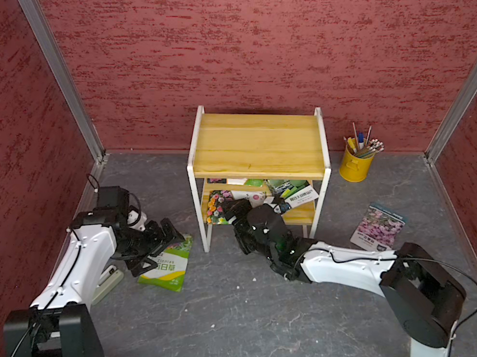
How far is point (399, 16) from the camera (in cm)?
89.9
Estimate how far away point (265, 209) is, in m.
0.708
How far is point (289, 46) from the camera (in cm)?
95.6
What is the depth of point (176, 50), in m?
0.970
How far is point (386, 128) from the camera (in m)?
1.187
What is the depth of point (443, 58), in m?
0.990
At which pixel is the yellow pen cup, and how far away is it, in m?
(356, 164), 1.088 m
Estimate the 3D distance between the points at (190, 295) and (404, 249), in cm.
57.6
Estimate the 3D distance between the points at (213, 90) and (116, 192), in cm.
50.3
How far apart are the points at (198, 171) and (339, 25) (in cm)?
54.6
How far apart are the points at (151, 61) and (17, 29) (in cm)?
32.0
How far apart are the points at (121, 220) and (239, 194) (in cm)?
34.5
